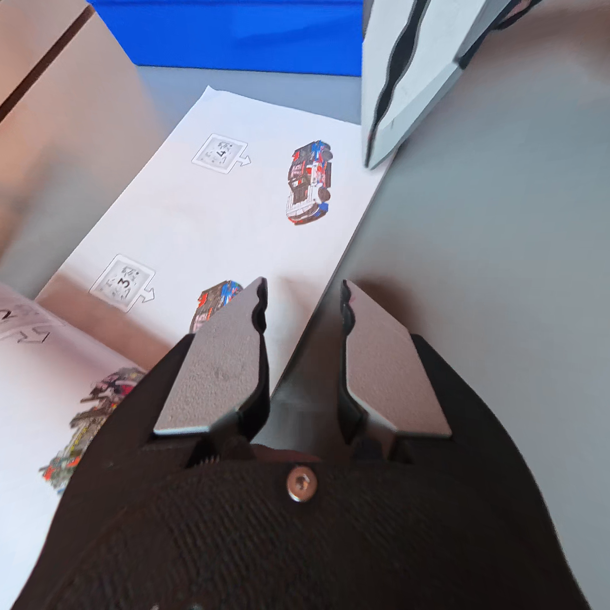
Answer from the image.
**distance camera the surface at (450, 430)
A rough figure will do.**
6 centimetres

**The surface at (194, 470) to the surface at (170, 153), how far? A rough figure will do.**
26 centimetres

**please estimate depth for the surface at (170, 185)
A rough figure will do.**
22 centimetres

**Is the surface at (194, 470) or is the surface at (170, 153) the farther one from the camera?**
the surface at (170, 153)

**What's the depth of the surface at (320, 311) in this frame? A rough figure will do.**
17 centimetres

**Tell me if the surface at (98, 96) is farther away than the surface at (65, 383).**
yes

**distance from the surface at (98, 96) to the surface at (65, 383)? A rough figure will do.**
32 centimetres

